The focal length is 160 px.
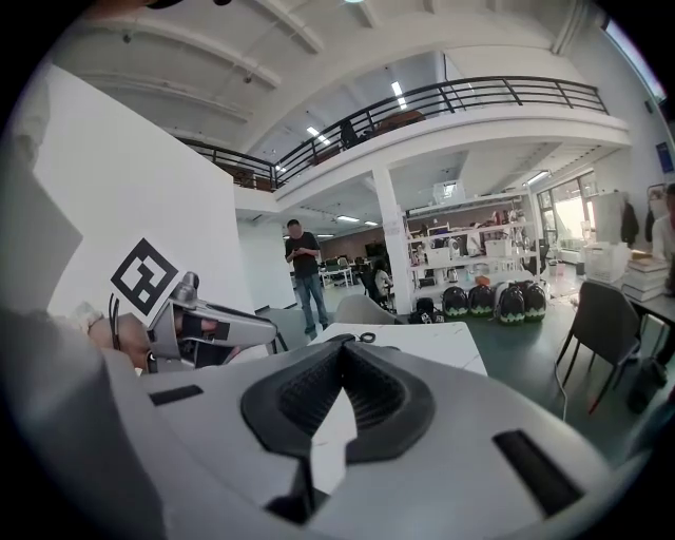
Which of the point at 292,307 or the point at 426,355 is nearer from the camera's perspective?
the point at 426,355

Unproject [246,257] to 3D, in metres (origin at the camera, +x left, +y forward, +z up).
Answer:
(2.616, 3.924, 0.212)

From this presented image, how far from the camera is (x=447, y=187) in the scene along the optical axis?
187.5cm

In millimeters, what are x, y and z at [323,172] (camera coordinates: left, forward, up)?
(345, 2584, 1664)

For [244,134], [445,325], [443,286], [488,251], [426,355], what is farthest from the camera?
[244,134]

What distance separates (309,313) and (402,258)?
1767 millimetres

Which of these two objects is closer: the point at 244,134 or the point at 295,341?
the point at 295,341

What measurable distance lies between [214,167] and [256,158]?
2774mm

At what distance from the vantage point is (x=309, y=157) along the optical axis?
9.925 feet

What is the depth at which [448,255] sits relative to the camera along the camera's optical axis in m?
1.971

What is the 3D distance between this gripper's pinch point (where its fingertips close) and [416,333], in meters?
0.664

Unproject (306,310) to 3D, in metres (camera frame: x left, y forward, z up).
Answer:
(0.623, 2.635, -0.774)

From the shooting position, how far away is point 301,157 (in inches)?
129.90

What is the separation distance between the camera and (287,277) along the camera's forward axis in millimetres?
4892

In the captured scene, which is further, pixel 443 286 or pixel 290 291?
pixel 290 291

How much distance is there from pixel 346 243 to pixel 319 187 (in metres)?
4.834

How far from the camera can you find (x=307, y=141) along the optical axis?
114.27 inches

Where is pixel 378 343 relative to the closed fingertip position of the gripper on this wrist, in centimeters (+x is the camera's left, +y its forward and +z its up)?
(-15.8, 52.0, -27.7)

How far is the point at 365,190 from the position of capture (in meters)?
3.681

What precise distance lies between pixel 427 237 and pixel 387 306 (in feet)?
4.799

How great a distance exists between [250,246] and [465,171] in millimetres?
5569

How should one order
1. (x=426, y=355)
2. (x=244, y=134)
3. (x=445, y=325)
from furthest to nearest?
(x=244, y=134), (x=445, y=325), (x=426, y=355)

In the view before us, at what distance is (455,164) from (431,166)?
20.67 inches

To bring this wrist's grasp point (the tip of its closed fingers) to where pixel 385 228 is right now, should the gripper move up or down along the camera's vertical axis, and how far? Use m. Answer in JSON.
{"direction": "up", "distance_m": 0.612}

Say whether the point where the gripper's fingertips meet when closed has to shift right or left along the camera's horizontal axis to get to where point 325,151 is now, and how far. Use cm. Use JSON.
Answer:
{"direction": "left", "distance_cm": 36.6}

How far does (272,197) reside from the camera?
3.305 m

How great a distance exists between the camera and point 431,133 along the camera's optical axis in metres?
1.680
